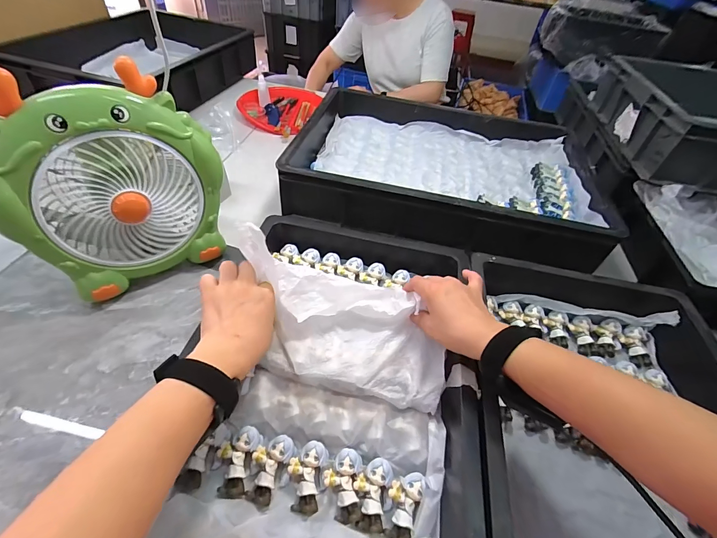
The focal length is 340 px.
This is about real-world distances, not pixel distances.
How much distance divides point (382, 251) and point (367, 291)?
11.7 centimetres

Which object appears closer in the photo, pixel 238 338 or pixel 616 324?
pixel 238 338

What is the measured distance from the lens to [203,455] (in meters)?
0.344

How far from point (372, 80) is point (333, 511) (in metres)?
1.267

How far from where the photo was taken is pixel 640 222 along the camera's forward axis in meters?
0.595

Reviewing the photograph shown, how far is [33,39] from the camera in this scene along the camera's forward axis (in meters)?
0.865

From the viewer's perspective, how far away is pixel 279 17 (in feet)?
6.671

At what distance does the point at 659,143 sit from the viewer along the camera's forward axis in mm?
587

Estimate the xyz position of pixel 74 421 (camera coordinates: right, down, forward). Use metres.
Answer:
(-0.317, 0.170, 0.376)

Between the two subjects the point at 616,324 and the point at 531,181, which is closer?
the point at 616,324

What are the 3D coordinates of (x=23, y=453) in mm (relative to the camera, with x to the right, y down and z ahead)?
(-353, 194, 355)

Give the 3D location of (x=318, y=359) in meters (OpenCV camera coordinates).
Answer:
(-0.048, 0.107, 0.397)

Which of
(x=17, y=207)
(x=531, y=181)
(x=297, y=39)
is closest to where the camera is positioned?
(x=17, y=207)

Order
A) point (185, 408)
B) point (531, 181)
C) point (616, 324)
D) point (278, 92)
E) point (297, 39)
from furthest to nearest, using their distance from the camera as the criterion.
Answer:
1. point (297, 39)
2. point (278, 92)
3. point (531, 181)
4. point (616, 324)
5. point (185, 408)

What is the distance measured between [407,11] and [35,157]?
106.6 cm

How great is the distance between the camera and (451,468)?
0.337 metres

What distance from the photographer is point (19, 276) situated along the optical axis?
50.2 centimetres

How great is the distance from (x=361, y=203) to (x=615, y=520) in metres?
0.520

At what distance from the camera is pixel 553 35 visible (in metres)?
1.817

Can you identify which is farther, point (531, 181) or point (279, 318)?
point (531, 181)

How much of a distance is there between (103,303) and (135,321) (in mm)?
61

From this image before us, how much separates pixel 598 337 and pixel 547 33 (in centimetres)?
207.5

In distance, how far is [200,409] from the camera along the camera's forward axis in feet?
0.846
